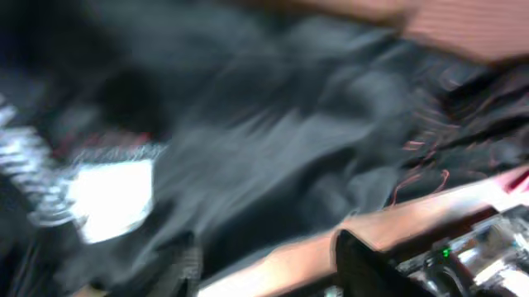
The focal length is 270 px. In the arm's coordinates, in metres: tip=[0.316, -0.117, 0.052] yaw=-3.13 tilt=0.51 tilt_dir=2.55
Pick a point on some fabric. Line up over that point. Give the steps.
Fabric: pixel (327, 122)
Where the gripper would land: (214, 138)
Error right in the picture ≈ 0.071 m
Error up in the picture ≈ -0.010 m, ignoring height (the point only appears above the landing spot because of the viewpoint)
Picture right, in the arm's axes = (cos(yaw), sin(yaw)) = (cos(-3.13), sin(-3.13)) = (-1.000, -0.012)
Picture up, in the arm's axes = (-sin(yaw), cos(yaw)) = (0.012, -1.000)
Move = error right · picture right + error up · picture up = 0.071 · (-1.000, -0.012) + (-0.010) · (0.012, -1.000) = (-0.071, 0.009) m
New position = tip + move = (0.316, -0.117) + (-0.071, 0.009) = (0.245, -0.108) m
Distance to move = √((-0.071)² + 0.009²) = 0.072 m
Lined up before moving (within 0.02 m)? 0.072 ≥ 0.02, so no
